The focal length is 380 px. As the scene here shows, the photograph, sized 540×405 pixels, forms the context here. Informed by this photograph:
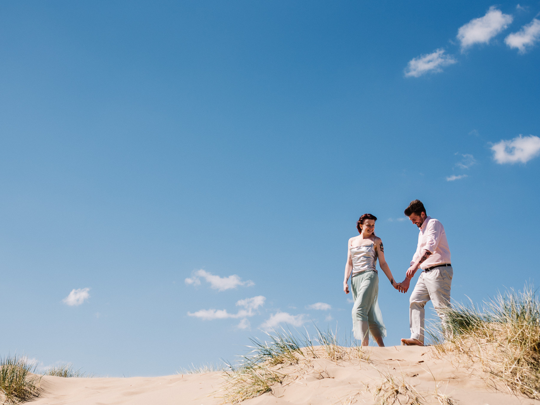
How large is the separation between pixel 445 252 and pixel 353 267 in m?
1.46

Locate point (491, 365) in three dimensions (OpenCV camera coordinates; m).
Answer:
(2.17, 1.60, 3.66)

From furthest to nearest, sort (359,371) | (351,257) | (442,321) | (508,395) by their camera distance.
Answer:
(351,257)
(442,321)
(359,371)
(508,395)

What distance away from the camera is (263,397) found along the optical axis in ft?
12.0

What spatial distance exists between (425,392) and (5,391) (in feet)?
20.9

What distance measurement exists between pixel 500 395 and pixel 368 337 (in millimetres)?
2630

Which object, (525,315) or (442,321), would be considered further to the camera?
(442,321)

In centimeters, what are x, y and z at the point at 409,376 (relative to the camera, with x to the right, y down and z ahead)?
(136, 170, 367)

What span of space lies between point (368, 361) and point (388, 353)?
0.63 m

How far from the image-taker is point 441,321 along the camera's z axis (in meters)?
4.93

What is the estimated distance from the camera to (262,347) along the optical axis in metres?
4.59

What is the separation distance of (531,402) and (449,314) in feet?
5.85

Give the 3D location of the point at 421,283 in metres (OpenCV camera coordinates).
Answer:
(2.36, 1.26, 5.84)

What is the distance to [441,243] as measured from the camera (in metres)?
5.75

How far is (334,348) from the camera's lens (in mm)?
4439

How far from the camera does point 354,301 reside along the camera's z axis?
20.3 feet

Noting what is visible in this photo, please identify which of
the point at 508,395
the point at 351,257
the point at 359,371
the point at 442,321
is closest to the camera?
the point at 508,395

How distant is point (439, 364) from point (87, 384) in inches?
232

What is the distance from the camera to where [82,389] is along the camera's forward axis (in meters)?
6.36

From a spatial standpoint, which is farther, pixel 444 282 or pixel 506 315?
pixel 444 282

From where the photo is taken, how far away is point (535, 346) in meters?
3.64

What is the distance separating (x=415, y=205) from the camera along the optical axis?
620 cm

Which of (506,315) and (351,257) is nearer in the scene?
(506,315)
